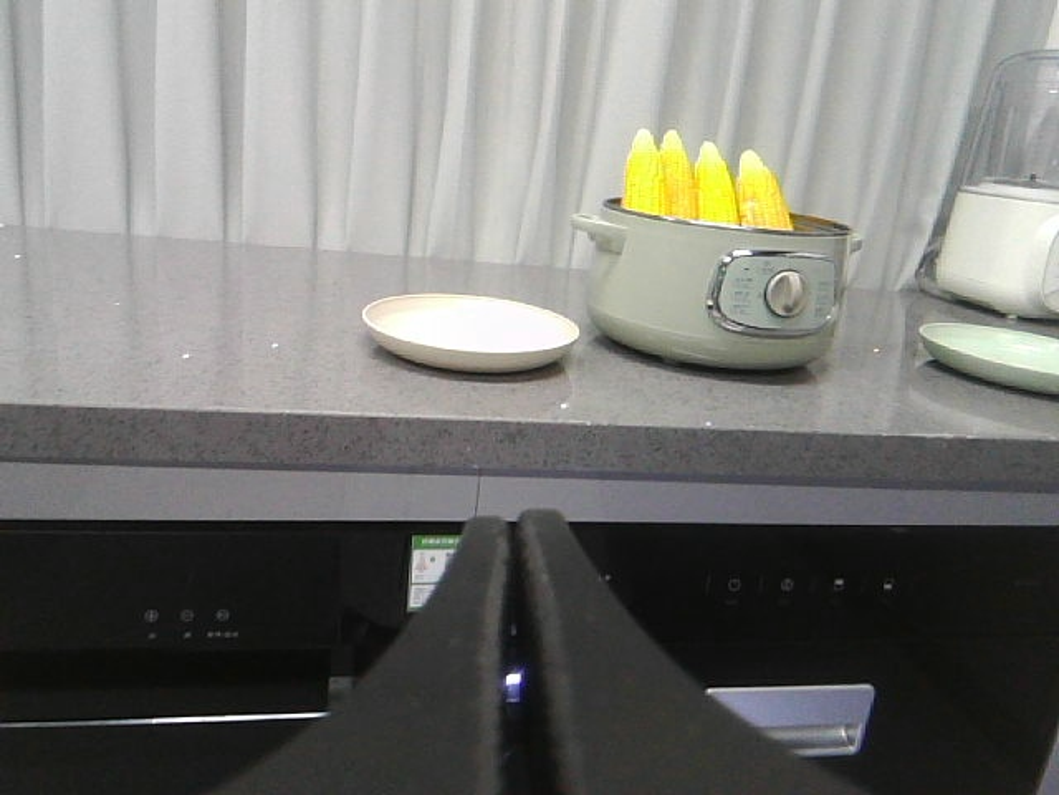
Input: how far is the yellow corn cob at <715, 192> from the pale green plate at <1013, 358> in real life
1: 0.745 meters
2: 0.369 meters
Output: 2: 0.369 meters
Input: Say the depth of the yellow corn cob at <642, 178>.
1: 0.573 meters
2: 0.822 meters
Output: 2: 0.822 meters
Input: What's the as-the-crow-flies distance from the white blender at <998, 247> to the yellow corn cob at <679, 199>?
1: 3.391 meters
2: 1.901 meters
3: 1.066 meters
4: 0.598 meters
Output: 4: 0.598 meters
